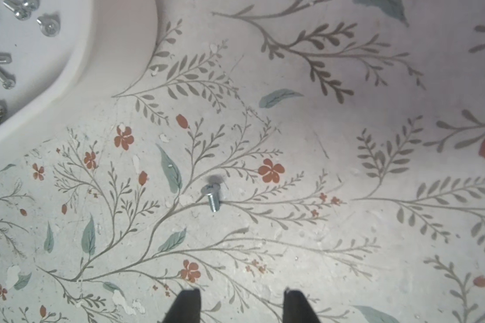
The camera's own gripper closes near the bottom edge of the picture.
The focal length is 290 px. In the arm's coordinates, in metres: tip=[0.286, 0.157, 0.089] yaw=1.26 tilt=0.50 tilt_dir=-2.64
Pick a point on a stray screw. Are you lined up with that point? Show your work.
Stray screw: pixel (212, 197)
Spot straight below the gripper: (292, 217)
Offset right in the image ≈ -0.048 m
Offset up in the image ≈ 0.007 m
Image right, in the arm's axes = (cos(yaw), sin(yaw)) = (cos(1.26), sin(1.26)) = (0.306, 0.952)
Image up, in the arm's axes = (-sin(yaw), cos(yaw)) = (-0.952, 0.306)
Move = offset right × image right + offset up × image up = -0.048 × (0.306, 0.952) + 0.007 × (-0.952, 0.306) = (-0.021, -0.044) m
Goal = tip + move = (0.286, 0.157) + (-0.021, -0.044) = (0.265, 0.113) m
Length of the move = √((-0.021)² + (-0.044)²) = 0.049 m
Lined up (within 0.02 m)? 0.049 ≥ 0.02, so no
